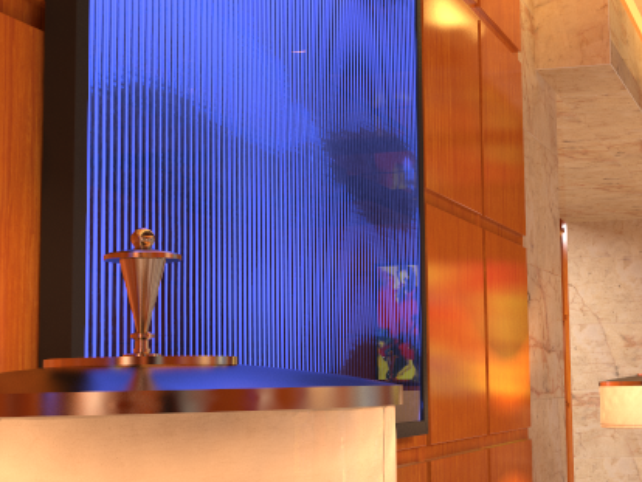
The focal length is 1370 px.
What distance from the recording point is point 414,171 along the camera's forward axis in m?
4.02

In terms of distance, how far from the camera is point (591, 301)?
12.3 m

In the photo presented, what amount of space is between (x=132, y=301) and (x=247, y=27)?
171cm

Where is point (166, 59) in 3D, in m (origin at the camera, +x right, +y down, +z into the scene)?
(-0.28, -0.33, 2.52)

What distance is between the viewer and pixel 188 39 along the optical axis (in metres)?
2.61

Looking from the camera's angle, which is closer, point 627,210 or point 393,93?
point 393,93

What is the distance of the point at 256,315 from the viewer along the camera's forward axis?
2858mm

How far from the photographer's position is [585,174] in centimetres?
958

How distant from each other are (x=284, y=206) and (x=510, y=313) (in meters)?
2.55

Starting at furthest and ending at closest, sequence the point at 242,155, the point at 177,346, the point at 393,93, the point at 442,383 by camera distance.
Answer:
the point at 442,383 > the point at 393,93 > the point at 242,155 > the point at 177,346

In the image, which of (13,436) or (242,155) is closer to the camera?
(13,436)

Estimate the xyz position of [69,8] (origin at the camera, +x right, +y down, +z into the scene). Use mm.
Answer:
(-394, -368, 2220)

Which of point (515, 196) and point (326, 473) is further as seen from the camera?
point (515, 196)

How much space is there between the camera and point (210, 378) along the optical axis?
106 cm

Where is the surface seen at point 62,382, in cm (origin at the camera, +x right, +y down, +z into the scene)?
(-19, 10, 105)

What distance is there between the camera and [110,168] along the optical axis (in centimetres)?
231

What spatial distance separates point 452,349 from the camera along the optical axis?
452cm

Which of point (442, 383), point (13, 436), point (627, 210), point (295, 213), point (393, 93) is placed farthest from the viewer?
point (627, 210)

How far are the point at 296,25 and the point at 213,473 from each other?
2.23 meters

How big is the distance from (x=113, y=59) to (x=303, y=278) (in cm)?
92

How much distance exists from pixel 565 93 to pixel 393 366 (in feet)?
11.6

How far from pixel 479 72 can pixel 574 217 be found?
7192mm

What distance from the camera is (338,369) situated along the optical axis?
10.9 feet
